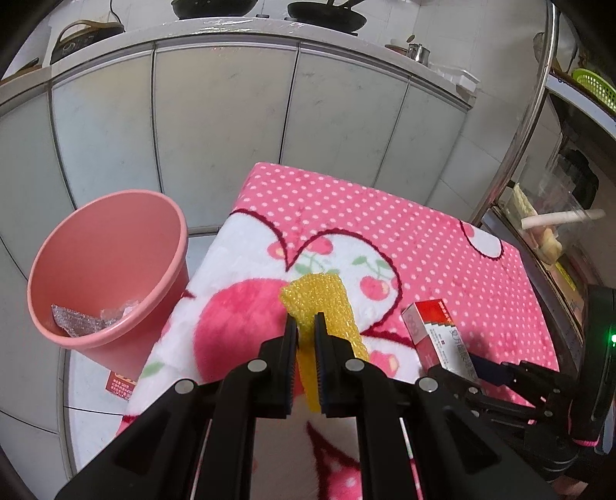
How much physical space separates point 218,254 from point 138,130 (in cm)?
61.1

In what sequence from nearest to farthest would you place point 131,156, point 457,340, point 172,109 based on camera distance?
point 457,340
point 172,109
point 131,156

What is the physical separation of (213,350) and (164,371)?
0.040 meters

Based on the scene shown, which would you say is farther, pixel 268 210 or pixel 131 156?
pixel 131 156

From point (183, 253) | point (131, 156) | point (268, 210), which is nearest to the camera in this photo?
point (183, 253)

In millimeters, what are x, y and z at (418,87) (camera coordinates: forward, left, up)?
(596, -395, 615)

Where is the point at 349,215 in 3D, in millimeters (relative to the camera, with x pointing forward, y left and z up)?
(298, -56, 59)

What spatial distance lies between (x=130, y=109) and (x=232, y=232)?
0.604 m

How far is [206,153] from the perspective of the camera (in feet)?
2.034

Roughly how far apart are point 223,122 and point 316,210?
0.500 metres

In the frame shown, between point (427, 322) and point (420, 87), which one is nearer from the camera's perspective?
point (427, 322)

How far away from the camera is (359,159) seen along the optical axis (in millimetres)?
793

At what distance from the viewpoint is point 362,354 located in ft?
0.459

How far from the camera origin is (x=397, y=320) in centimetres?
20.6

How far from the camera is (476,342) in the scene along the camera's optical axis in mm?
201

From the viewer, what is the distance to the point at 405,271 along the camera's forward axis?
252 mm

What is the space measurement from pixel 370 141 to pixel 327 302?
0.777 m

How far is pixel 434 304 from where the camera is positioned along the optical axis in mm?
194

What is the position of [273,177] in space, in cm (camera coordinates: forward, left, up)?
(31.7, 4.6, 11.9)

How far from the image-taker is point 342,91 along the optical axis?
1.909ft

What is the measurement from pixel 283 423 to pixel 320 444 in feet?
0.095

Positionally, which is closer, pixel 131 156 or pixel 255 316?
pixel 255 316

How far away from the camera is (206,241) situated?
85.2 centimetres
